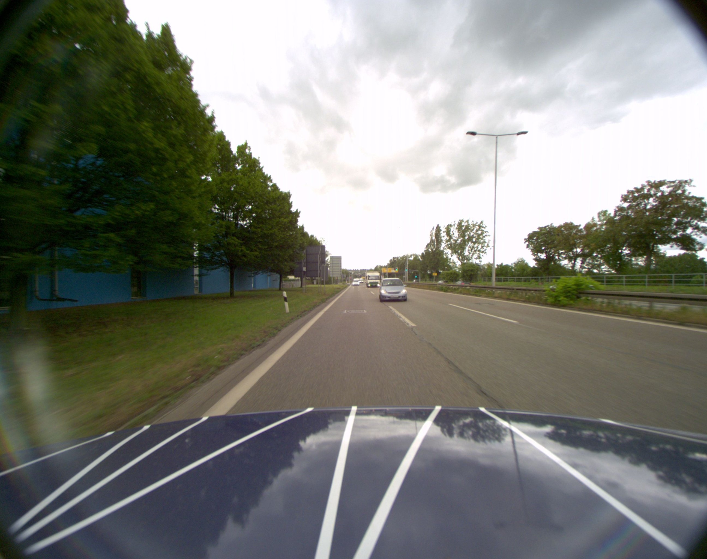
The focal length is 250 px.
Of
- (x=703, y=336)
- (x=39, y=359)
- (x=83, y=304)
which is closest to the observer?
(x=39, y=359)

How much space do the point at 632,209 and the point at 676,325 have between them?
3114cm

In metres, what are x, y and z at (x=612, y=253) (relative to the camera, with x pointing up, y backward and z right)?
(3.66, -31.57, 32.78)

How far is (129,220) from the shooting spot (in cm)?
588

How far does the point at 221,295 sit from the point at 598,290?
27.8 metres

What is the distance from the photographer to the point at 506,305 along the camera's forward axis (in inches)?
519

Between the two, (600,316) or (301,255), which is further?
(301,255)

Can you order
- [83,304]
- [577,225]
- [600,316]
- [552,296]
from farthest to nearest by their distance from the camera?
[577,225] → [83,304] → [552,296] → [600,316]

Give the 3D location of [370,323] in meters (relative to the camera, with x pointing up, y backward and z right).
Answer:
(-1.52, -9.15, 0.57)

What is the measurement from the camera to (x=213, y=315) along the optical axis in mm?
10818

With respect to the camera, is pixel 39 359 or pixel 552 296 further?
pixel 552 296

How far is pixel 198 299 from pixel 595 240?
47.1 meters

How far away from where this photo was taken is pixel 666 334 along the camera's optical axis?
6.34 metres

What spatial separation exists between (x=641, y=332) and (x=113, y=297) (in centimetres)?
2430

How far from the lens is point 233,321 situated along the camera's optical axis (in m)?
9.26

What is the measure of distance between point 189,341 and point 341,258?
203 ft

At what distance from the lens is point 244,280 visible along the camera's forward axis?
109ft

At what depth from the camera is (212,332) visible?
299 inches

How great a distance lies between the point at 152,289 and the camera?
18.4 metres

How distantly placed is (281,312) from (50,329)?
298 inches

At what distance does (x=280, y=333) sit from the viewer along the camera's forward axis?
7.91 metres

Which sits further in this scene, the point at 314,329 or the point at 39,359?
the point at 314,329

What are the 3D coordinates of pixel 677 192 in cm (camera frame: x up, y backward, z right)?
(947, -2623, 3405)
